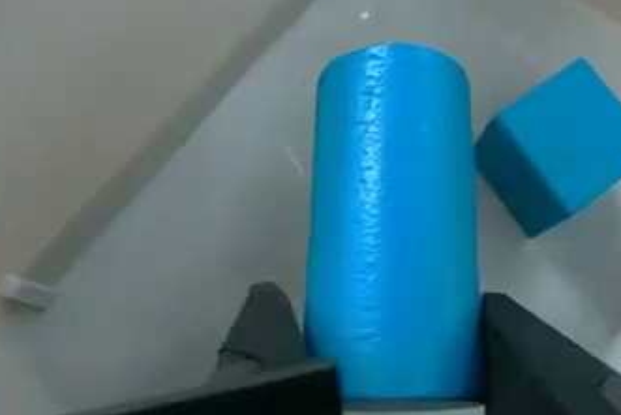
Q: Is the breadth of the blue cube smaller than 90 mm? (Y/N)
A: Y
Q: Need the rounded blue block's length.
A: 59 mm
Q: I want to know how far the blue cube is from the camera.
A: 142 mm
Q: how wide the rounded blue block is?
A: 27 mm
